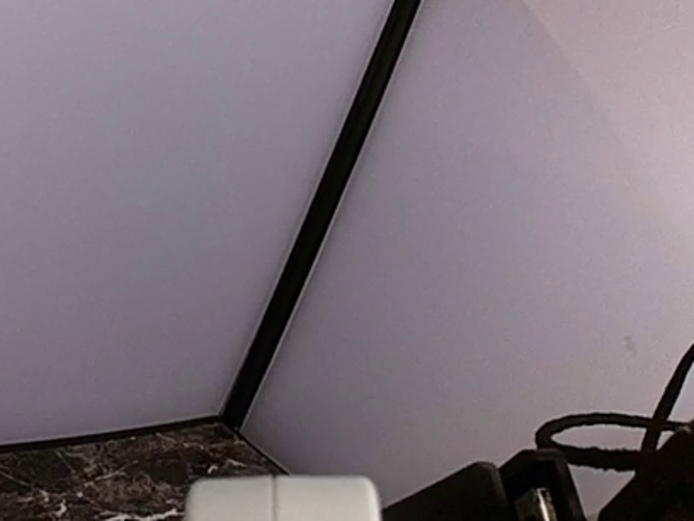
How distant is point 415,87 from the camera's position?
2.879ft

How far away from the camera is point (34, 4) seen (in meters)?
0.44

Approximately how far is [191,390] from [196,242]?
25.9 centimetres

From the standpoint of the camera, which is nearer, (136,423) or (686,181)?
(686,181)

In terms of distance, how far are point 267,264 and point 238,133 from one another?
242mm

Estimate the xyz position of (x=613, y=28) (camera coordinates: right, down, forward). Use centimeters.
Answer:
(38.4, -31.6, 72.3)

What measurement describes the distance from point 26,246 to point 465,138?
60.5 centimetres

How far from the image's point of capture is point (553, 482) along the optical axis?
15.8 cm

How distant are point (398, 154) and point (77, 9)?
53.4 centimetres

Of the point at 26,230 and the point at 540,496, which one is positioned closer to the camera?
the point at 540,496

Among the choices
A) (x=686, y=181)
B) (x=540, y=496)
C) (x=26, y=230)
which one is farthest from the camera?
(x=686, y=181)

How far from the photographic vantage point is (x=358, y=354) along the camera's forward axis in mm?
894

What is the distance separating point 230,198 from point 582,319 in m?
0.49

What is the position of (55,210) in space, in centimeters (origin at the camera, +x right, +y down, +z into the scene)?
(-30.1, -5.0, 55.0)

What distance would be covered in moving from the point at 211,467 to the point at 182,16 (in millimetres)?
586

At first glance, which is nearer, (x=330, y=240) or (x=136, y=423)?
(x=136, y=423)

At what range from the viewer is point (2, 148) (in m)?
0.47

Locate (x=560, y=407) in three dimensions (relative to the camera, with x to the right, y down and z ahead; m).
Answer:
(0.287, 0.196, 0.732)

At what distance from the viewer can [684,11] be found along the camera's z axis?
0.67 metres

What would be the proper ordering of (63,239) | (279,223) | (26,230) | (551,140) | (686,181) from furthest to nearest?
(279,223) > (551,140) > (686,181) > (63,239) > (26,230)

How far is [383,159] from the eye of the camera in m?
0.90

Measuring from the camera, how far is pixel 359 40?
0.85 metres

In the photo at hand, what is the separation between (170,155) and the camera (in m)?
0.65
